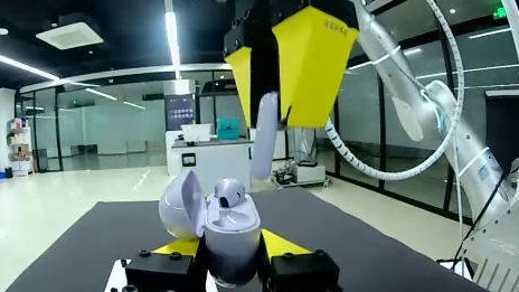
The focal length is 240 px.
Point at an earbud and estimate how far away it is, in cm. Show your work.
Pixel: (229, 190)
Endpoints: (230, 178), (230, 207)
Size in the image = 207 − 178 = 29 px
Physical size ≈ 1.4 cm
Distance = focal length × physical size ÷ size in the image = 240 × 1.4 ÷ 29 = 11.6 cm
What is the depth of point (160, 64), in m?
4.51
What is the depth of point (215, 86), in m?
4.66
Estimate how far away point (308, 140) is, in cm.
360.0
